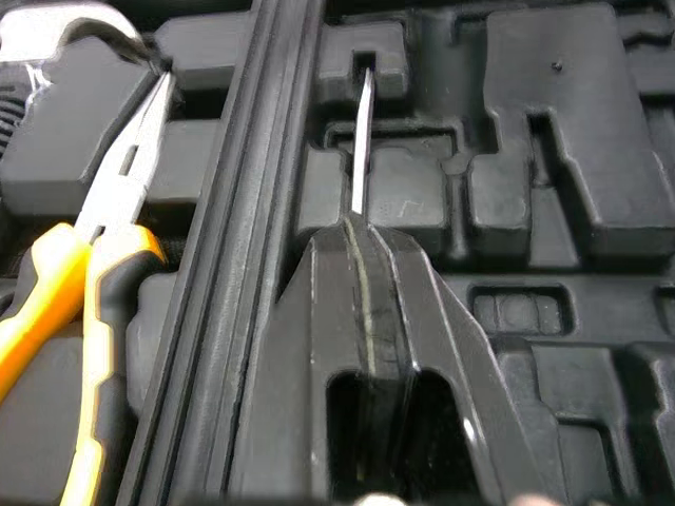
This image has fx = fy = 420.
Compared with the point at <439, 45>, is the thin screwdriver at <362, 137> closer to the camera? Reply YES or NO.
YES.
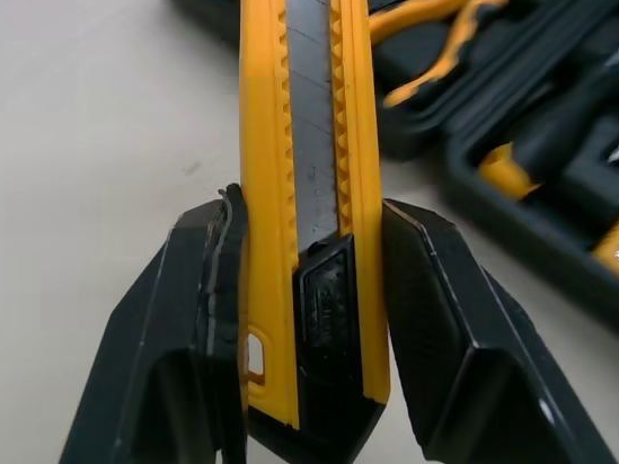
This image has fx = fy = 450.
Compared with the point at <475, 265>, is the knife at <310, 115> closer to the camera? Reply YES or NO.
NO.
